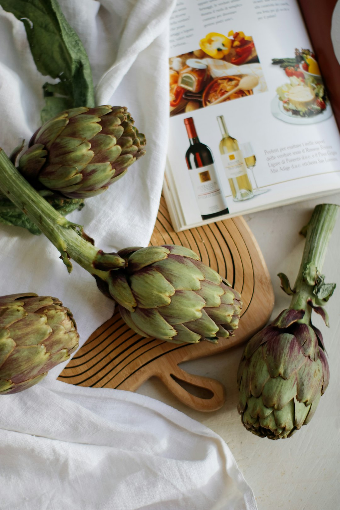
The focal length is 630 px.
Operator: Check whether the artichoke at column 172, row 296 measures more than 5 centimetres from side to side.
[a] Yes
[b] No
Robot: a
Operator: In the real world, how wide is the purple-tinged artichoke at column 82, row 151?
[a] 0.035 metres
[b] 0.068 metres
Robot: b
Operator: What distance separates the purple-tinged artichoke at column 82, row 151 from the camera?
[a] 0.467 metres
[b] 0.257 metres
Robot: a
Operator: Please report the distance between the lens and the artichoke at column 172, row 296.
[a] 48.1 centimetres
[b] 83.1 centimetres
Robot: a
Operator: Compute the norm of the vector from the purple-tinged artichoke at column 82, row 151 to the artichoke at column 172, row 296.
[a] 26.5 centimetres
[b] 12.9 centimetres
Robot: b
